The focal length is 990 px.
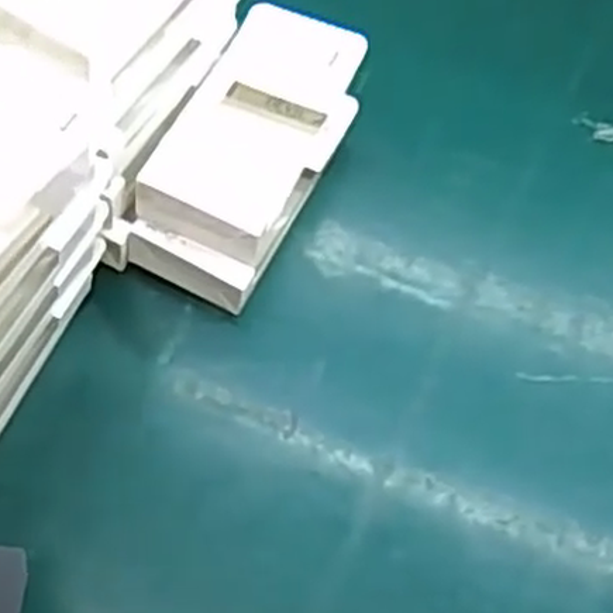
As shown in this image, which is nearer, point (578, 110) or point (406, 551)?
point (406, 551)

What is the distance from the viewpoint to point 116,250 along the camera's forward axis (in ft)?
2.416

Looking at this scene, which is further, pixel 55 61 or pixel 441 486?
pixel 441 486

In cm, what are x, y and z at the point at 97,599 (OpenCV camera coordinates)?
(-14.0, 19.7, 64.0)

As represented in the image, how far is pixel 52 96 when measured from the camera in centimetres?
58.3

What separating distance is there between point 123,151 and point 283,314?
171 millimetres

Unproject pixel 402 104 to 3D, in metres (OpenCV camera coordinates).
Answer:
(0.076, -0.162, 0.846)

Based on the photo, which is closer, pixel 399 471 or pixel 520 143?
pixel 399 471

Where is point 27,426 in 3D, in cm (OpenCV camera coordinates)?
(-20.1, 8.6, 69.3)

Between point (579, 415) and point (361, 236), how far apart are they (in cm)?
21.1

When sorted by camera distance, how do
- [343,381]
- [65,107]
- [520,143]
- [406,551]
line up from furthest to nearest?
[520,143], [343,381], [406,551], [65,107]

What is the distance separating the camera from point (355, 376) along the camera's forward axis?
73.3cm

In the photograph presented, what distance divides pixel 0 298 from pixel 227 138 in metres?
0.225

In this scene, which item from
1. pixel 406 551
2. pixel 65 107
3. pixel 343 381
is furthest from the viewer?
pixel 343 381

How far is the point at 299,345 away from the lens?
74.1cm

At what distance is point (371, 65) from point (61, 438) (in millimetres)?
409

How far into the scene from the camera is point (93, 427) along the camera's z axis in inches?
27.40

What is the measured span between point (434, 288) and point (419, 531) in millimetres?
192

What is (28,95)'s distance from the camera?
1.923 ft

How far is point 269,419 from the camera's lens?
0.706m

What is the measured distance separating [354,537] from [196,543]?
107 millimetres

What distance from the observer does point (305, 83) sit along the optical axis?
76.2 cm

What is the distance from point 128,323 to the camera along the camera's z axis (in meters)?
0.736
